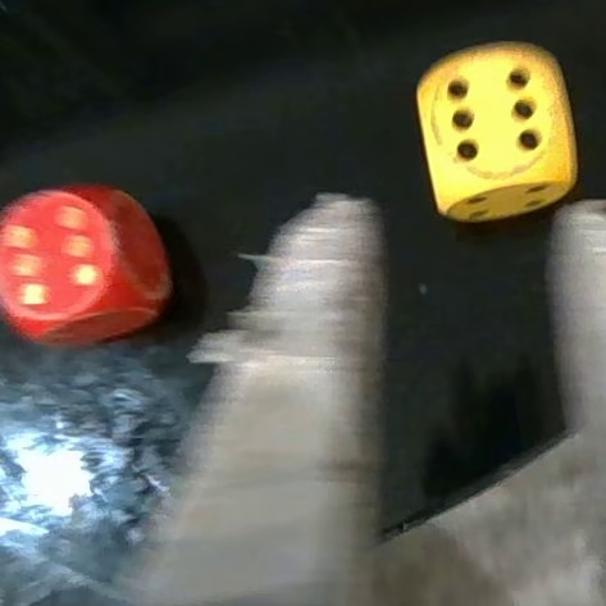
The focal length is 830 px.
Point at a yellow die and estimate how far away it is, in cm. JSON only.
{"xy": [496, 133], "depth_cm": 29.3}
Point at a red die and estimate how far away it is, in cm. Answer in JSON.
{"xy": [76, 263], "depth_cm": 30.4}
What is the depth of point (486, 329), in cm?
32.9
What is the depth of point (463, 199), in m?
0.298
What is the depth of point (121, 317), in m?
0.316
